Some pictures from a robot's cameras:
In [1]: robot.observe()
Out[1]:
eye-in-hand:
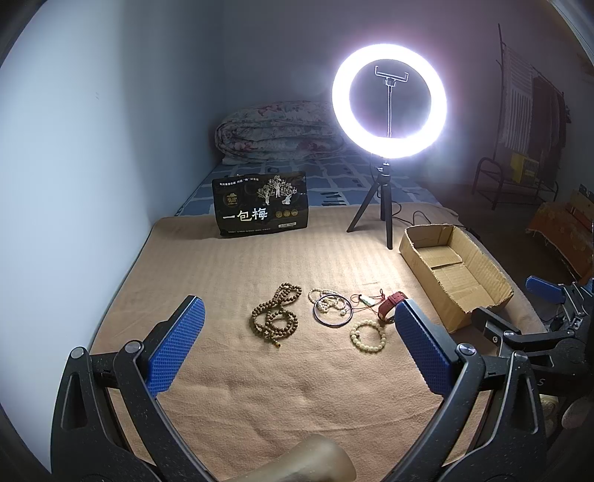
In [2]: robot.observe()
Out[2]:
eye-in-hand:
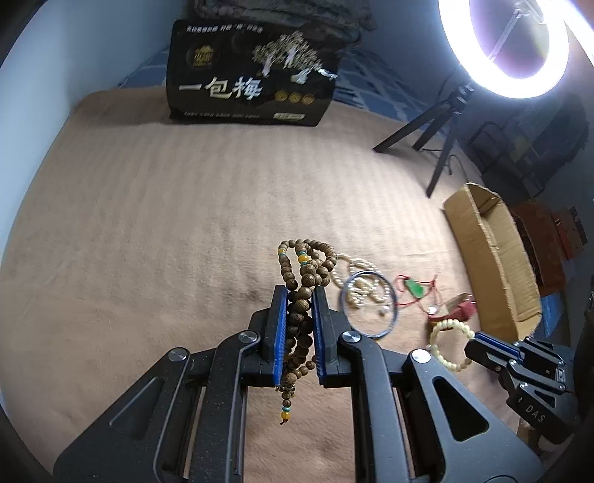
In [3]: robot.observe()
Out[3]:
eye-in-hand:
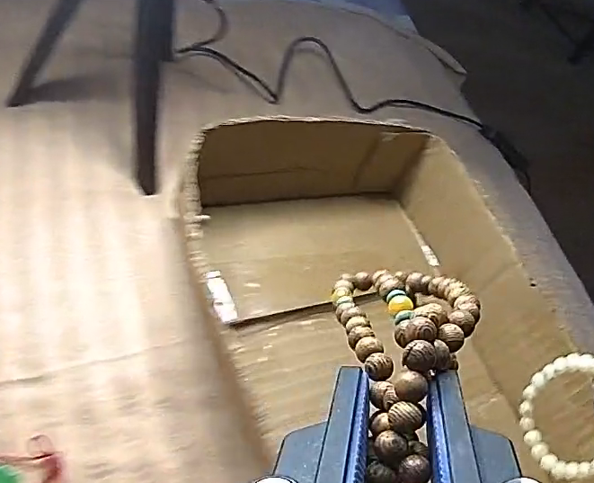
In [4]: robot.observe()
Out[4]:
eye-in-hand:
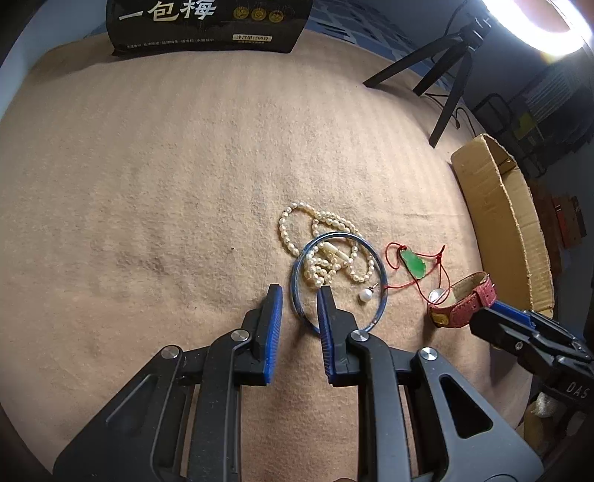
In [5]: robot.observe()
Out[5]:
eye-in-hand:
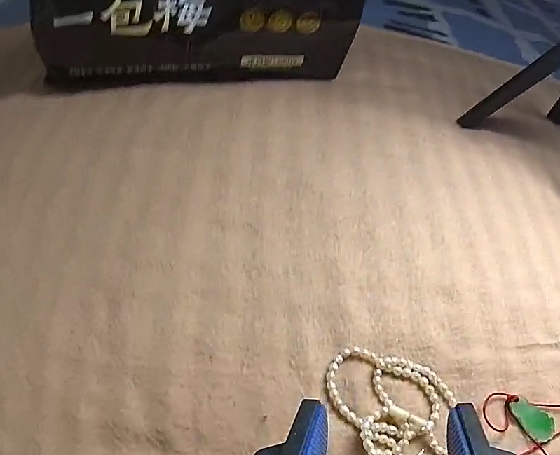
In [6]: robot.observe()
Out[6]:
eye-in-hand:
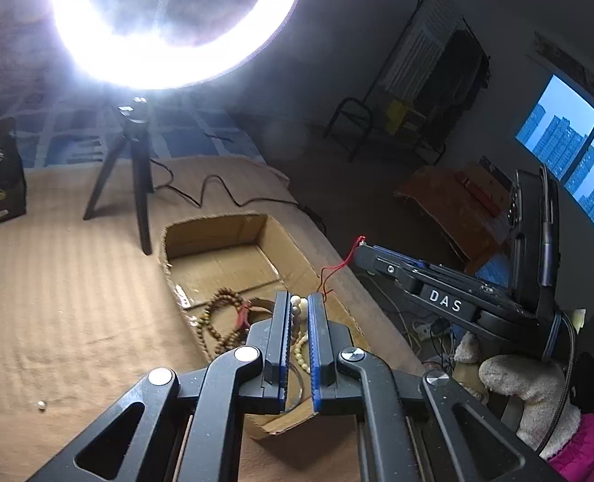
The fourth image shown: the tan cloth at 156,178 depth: 0.13m
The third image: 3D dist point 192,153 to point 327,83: 0.22m
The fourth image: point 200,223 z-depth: 0.13m
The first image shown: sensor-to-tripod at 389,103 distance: 0.40m
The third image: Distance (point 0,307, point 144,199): 0.11m
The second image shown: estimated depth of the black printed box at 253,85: 0.26m
